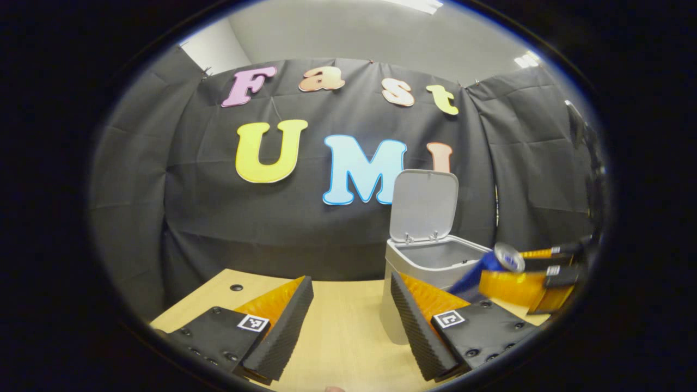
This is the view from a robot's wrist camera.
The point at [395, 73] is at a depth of 34.3 inches.
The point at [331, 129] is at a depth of 31.0 inches.
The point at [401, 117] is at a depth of 33.5 inches.
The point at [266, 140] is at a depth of 29.2 inches.
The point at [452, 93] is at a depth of 37.0 inches.
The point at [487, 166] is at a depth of 35.8 inches.
